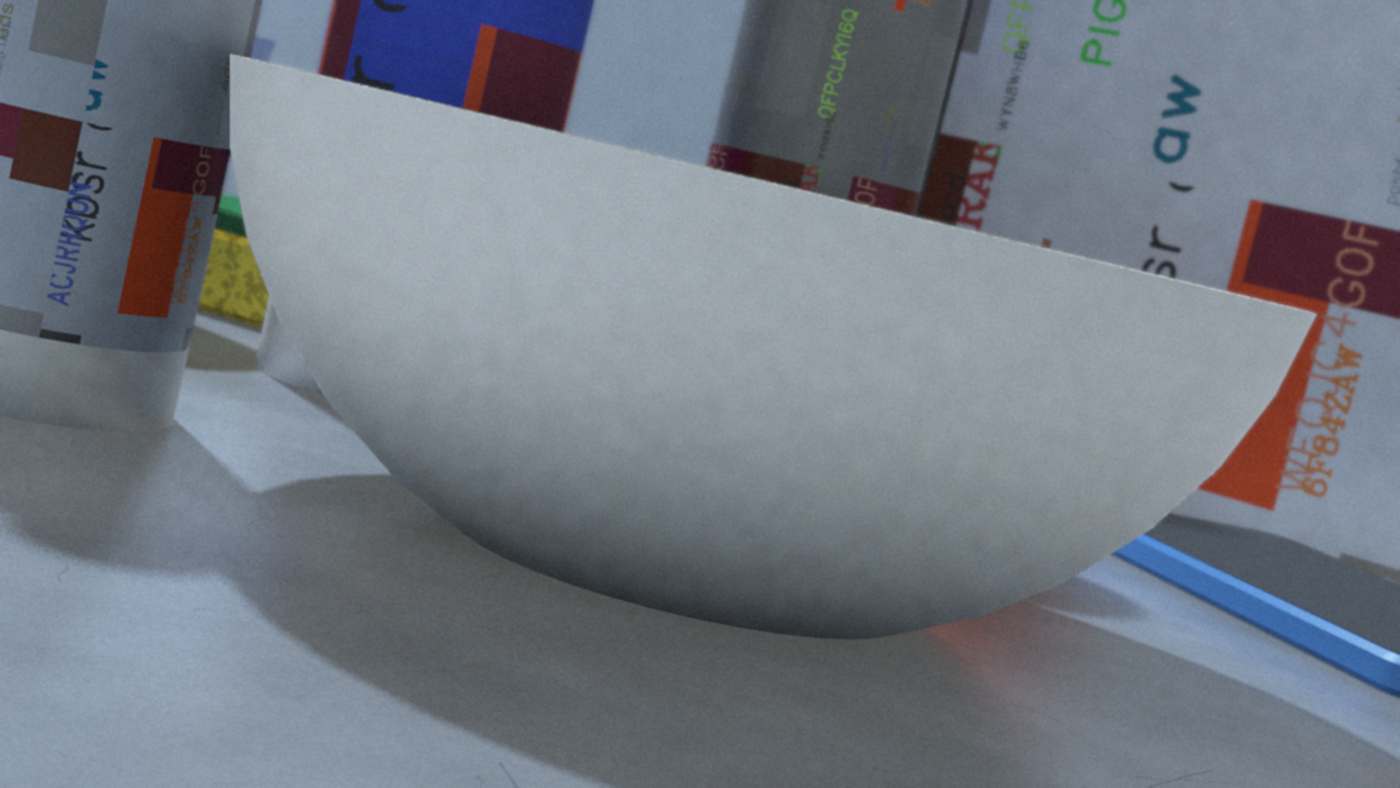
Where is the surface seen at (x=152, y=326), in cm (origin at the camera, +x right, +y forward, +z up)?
(-9.9, 38.0, 1.2)

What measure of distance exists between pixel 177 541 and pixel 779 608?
0.301 ft

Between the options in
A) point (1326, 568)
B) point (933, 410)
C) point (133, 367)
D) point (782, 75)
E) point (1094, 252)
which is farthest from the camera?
point (1094, 252)

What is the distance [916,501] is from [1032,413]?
2.1 cm

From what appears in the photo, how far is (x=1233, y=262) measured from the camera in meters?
0.64

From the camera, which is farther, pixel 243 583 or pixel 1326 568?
pixel 1326 568

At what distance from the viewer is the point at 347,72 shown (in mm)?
479

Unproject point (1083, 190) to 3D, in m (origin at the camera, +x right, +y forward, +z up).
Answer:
(0.122, 0.665, 0.064)

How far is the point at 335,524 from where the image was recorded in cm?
34.5

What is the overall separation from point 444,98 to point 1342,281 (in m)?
0.29

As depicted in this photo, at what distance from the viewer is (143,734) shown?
220 millimetres

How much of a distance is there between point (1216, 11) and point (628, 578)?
387mm

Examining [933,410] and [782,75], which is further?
[782,75]

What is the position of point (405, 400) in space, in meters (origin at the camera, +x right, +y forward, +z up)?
(-0.045, 0.317, -0.001)

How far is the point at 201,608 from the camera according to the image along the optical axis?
0.899 feet

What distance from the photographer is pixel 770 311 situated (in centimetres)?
28.3

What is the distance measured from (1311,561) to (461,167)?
1.067 ft

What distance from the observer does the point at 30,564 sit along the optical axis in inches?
10.85

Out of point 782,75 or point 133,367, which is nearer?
point 133,367

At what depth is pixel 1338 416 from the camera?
0.62m

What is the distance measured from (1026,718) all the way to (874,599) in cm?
3.0

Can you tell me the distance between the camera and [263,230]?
33.3 cm

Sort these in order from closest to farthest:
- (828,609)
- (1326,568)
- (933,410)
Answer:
(933,410)
(828,609)
(1326,568)
